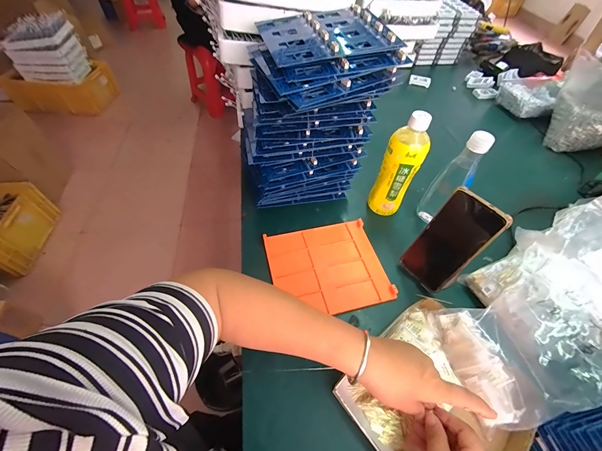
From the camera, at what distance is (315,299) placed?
43.7cm

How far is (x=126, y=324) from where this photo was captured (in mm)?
207

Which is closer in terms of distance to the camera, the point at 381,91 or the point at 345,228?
the point at 381,91

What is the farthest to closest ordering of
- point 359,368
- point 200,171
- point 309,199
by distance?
point 200,171, point 309,199, point 359,368

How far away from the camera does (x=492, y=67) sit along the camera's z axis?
0.906m

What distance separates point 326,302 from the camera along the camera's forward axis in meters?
0.435

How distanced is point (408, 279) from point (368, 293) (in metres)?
0.084

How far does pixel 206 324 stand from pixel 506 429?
1.275ft

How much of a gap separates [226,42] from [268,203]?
30.2 centimetres

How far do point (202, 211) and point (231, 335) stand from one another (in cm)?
116.3

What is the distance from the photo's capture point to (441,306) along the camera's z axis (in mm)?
412

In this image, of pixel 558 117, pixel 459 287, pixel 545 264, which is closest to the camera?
pixel 545 264

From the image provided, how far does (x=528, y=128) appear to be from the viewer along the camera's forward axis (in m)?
0.768

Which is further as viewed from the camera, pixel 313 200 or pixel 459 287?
pixel 313 200

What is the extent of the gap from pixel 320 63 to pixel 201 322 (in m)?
0.381

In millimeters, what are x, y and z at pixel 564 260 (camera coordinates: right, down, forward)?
(393, 52, 395)

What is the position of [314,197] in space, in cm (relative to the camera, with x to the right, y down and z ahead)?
(2.8, -6.0, 56.4)

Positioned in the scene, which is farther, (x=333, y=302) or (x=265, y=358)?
(x=333, y=302)

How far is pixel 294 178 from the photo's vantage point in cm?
48.2

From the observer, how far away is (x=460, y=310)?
1.305ft

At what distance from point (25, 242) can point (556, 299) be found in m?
1.953

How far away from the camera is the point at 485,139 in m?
0.409

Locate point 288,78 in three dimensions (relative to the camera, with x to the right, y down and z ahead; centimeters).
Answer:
(-1.8, -21.1, 38.0)
